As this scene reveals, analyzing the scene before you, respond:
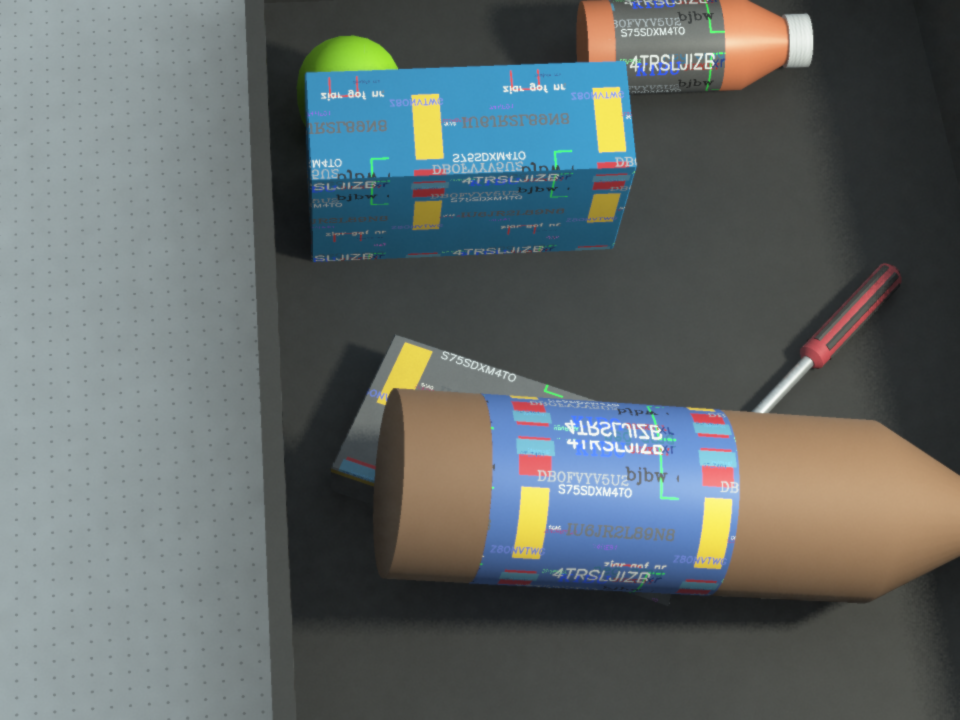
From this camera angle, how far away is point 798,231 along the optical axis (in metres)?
1.297

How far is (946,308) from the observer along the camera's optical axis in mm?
1272

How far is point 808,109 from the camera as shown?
1.347 meters

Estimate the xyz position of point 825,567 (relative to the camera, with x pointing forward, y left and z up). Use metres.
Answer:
(1.094, -0.160, -0.096)

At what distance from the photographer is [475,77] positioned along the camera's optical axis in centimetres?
119.9

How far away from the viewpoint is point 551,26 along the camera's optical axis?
1374 mm

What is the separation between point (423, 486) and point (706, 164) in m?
0.351

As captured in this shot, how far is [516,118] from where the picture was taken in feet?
3.913

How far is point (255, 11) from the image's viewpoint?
1.215m

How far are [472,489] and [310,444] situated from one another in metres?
0.175

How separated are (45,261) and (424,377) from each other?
22.3 centimetres

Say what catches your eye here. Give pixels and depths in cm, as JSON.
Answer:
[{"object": "screwdriver", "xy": [838, 329], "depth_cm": 124.3}, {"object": "box", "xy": [467, 160], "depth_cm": 118.3}]

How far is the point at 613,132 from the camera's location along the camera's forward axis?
1.193 meters

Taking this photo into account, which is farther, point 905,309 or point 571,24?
point 571,24

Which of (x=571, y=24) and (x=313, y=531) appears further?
(x=571, y=24)

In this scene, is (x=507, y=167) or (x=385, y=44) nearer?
(x=507, y=167)

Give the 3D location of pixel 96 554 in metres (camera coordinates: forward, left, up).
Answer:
(1.171, 0.190, -0.096)

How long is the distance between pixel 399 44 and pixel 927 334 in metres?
0.345
